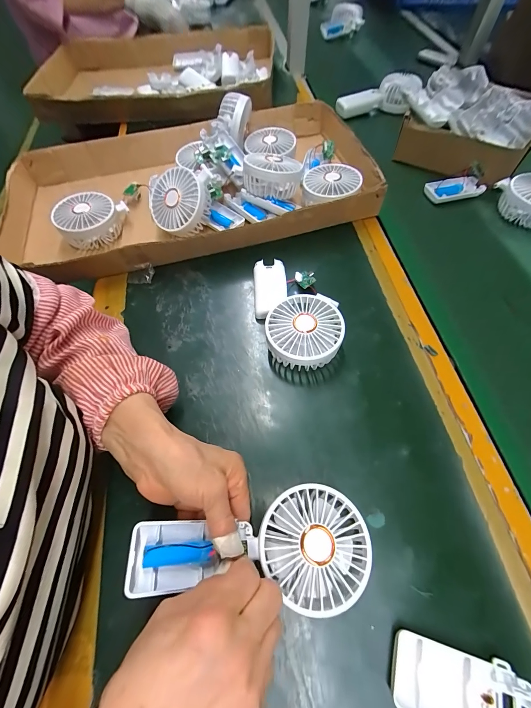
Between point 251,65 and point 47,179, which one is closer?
point 47,179

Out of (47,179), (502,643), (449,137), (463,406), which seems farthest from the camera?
(47,179)

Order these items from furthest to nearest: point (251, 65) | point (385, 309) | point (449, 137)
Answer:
point (251, 65)
point (449, 137)
point (385, 309)

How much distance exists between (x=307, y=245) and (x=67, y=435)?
397 millimetres

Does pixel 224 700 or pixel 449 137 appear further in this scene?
pixel 449 137

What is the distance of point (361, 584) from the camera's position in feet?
0.700

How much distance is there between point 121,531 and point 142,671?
0.162m

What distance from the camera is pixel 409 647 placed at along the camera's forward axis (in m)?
0.216

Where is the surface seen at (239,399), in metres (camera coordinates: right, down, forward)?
(-0.029, 0.052, 0.331)

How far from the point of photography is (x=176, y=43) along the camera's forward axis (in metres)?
0.831

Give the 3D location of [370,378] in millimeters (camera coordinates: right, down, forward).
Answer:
(123, 29, 343)

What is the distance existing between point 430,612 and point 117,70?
1318mm

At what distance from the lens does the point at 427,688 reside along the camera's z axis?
0.672 ft

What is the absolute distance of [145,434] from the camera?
22.7 centimetres

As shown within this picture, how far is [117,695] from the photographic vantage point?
143 mm

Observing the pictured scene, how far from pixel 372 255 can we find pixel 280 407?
275mm

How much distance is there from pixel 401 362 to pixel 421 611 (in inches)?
9.23

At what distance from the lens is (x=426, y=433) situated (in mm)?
302

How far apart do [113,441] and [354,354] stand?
271 mm

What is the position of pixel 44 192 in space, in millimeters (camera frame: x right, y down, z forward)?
(-403, -293, 553)

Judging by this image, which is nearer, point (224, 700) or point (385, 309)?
point (224, 700)

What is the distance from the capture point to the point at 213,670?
145 mm

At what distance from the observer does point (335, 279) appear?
422 millimetres
